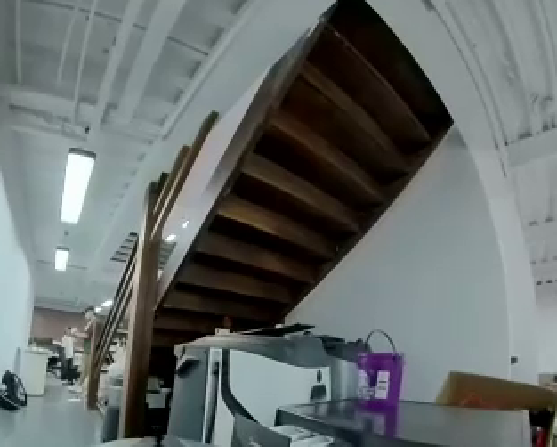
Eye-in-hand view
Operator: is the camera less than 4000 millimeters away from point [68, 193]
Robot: Yes
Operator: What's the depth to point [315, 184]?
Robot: 1913 millimeters
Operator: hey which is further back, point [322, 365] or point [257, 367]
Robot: Point [322, 365]
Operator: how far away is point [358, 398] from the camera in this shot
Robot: 799 millimeters
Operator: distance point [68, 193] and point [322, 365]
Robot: 2299 millimeters
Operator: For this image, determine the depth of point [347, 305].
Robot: 2096 millimeters
